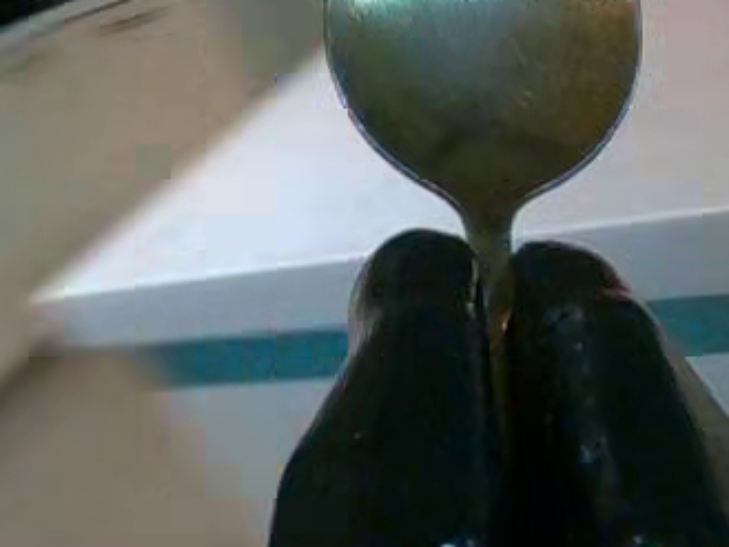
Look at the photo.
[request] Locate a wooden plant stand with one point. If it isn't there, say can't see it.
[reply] can't see it
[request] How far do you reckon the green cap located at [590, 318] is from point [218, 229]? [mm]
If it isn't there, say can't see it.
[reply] can't see it
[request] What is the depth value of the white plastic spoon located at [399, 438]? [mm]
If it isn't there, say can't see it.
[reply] can't see it
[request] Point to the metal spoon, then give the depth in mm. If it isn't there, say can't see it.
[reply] [484, 14], 107 mm
